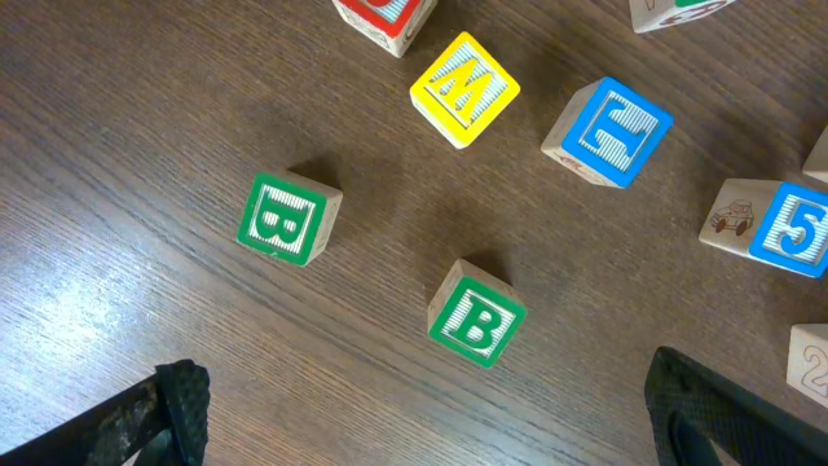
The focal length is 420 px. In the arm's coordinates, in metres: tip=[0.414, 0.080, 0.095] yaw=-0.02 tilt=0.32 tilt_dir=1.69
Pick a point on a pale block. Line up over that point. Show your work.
Pale block: at (809, 335)
Going straight down, the gripper lands at: (422, 276)
Offset right in the picture ≈ 0.171 m
Offset up in the picture ≈ -0.022 m
Picture right, in the arm's axes = (cos(yaw), sin(yaw)) = (cos(-0.02), sin(-0.02)) = (1.000, -0.020)
Picture up, in the arm's axes = (-sin(yaw), cos(yaw)) = (0.020, 1.000)
Move = offset right * picture right + offset up * picture up = 0.171 * (1.000, -0.020) + (-0.022) * (0.020, 1.000) = (0.171, -0.025) m
Goal = tip + move = (0.414, 0.080) + (0.171, -0.025) = (0.585, 0.055) m
Distance to move = sqrt(0.171^2 + (-0.025)^2) = 0.173 m
Already lined up (within 0.02 m)? 0.173 >= 0.02, so no
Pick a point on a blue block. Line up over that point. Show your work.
Blue block: at (789, 245)
Going straight down, the gripper lands at: (422, 276)
Offset right in the picture ≈ 0.139 m
Offset up in the picture ≈ 0.023 m
Picture right, in the arm's axes = (cos(yaw), sin(yaw)) = (cos(-0.02), sin(-0.02)) = (1.000, -0.020)
Picture up, in the arm's axes = (-sin(yaw), cos(yaw)) = (0.020, 1.000)
Move = offset right * picture right + offset up * picture up = 0.139 * (1.000, -0.020) + 0.023 * (0.020, 1.000) = (0.139, 0.020) m
Goal = tip + move = (0.414, 0.080) + (0.139, 0.020) = (0.553, 0.100) m
Distance to move = sqrt(0.139^2 + 0.020^2) = 0.140 m
Already lined up (within 0.02 m)? 0.140 >= 0.02, so no
